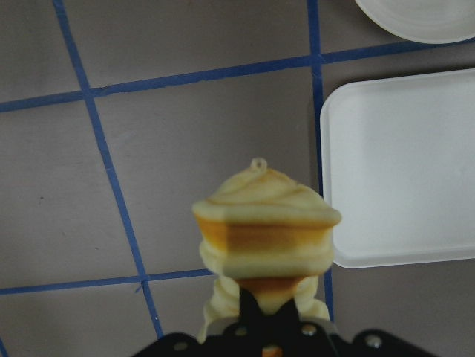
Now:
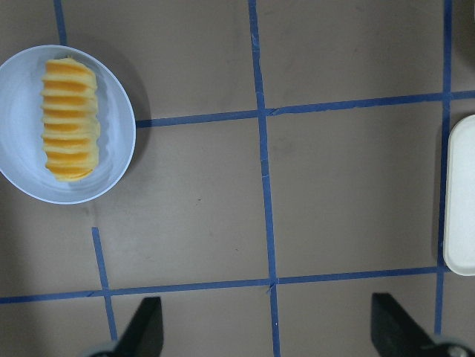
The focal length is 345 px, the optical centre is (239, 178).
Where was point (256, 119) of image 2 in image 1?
[82, 102]
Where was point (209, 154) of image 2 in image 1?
[38, 146]
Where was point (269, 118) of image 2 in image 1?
[99, 100]
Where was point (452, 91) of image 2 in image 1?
[322, 52]
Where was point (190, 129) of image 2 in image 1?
[7, 119]
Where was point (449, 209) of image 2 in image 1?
[330, 195]
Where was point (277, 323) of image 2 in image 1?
[156, 318]
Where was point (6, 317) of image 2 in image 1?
out of view
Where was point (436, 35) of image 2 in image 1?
out of view
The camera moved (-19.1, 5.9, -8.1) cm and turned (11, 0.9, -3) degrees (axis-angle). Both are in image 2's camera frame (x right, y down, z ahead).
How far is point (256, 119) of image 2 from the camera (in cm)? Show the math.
In image 1: (82, 102)
Lens distortion: small
With the camera's turn undone = (82, 102) rotated by (-11, -0.9, 3) degrees = (82, 161)
Disparity in x = 82 - 256 = -174 px
Pixels from centre = 82 - 239 = -157 px
Depth = (focal length * move right - pixels from centre * move ahead) / disparity = (345 * (-19.1) - (-157) * (-8.1)) / (-174) = (-6589.5 - 1271.7) / (-174) = -7861.2 / (-174) = 45.2 cm
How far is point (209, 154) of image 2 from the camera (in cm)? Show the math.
In image 1: (38, 146)
Lens distortion: small
With the camera's turn undone = (38, 146) rotated by (-11, -0.9, 3) degrees = (31, 202)
Disparity in x = 31 - 209 = -178 px
Pixels from centre = 31 - 239 = -208 px
Depth = (focal length * move right - pixels from centre * move ahead) / disparity = (345 * (-19.1) - (-208) * (-8.1)) / (-178) = (-6589.5 - 1684.8) / (-178) = -8274.3 / (-178) = 46.5 cm
